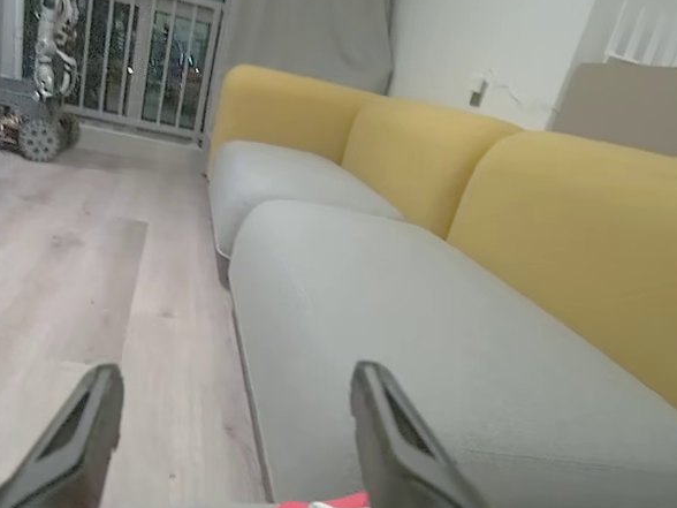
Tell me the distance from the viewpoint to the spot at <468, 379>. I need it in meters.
0.78

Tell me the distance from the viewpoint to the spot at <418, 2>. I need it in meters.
3.24

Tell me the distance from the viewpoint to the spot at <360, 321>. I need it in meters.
0.89

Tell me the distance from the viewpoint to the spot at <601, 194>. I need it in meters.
1.24

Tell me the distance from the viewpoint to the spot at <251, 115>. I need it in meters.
2.81

